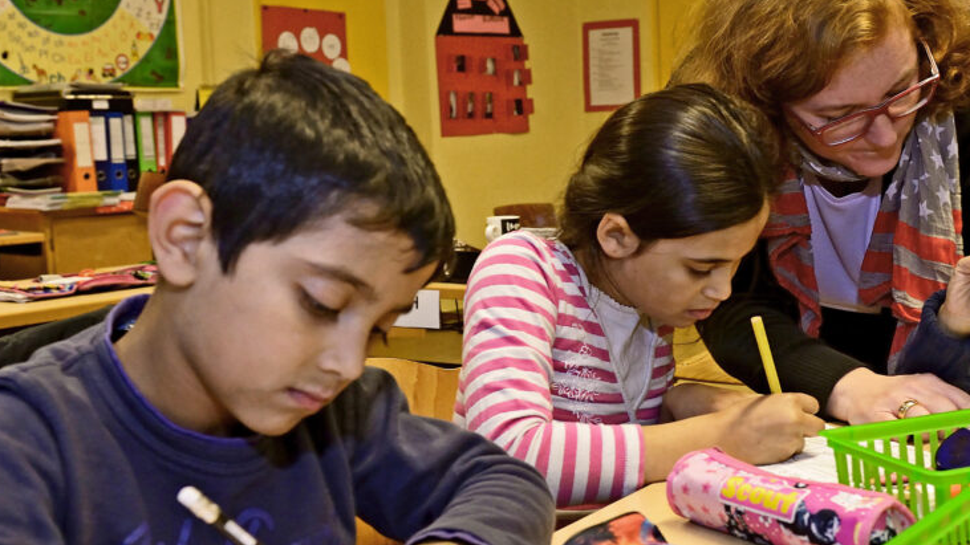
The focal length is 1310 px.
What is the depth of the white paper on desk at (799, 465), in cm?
136.8
